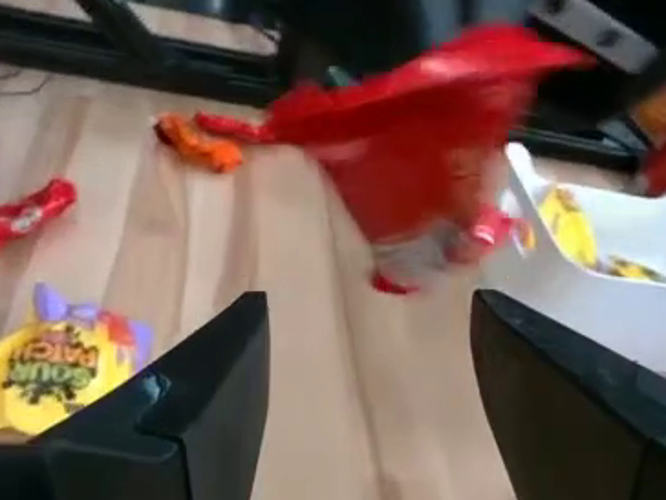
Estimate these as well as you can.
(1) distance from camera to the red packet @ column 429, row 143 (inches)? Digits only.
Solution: 3.4
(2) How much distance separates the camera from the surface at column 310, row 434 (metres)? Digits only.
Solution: 0.301
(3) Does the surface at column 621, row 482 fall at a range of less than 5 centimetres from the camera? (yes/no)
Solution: No
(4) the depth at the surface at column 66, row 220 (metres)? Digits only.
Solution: 0.368
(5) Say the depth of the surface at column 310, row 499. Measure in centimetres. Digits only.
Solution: 27.6
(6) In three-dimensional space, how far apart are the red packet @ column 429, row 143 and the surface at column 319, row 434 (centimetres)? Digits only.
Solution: 24.2
